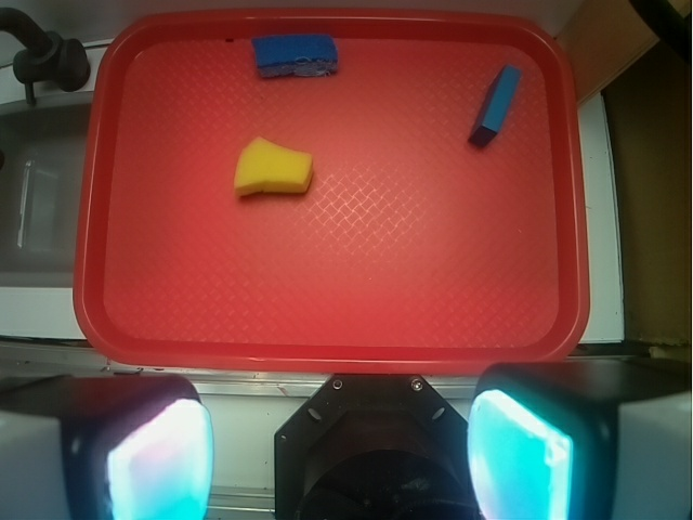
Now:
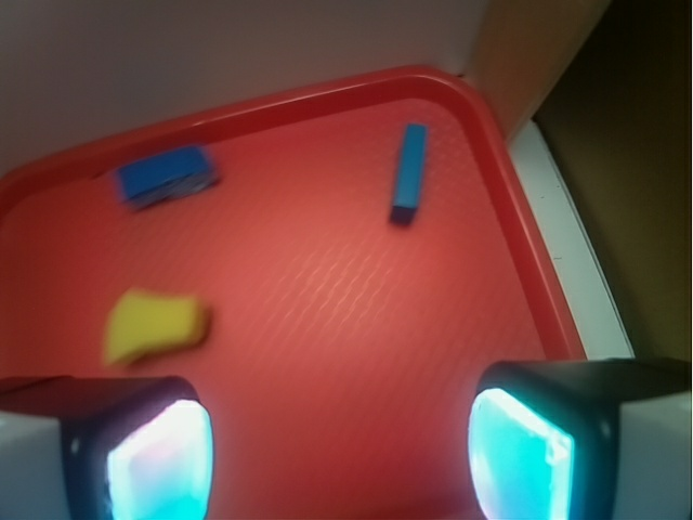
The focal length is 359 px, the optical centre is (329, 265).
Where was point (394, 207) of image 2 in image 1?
[480, 127]
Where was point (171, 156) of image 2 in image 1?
[306, 39]
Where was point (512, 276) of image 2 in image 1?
[551, 208]
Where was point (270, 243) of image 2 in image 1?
[370, 132]
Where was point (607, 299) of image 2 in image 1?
[616, 248]
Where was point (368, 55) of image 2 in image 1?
out of view
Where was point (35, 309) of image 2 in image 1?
[162, 137]
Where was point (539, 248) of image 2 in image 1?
[579, 191]
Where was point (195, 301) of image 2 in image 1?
[311, 159]
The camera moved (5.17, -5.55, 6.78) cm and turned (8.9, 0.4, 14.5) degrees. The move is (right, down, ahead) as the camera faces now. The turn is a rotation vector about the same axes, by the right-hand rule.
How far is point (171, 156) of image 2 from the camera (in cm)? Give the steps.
Match in image 1: (306, 39)
Lens distortion: too large to triangulate
Depth ≈ 26.0 cm
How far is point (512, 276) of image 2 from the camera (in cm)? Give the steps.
Match in image 1: (551, 208)
Lens distortion: too large to triangulate
Depth ≈ 23.8 cm
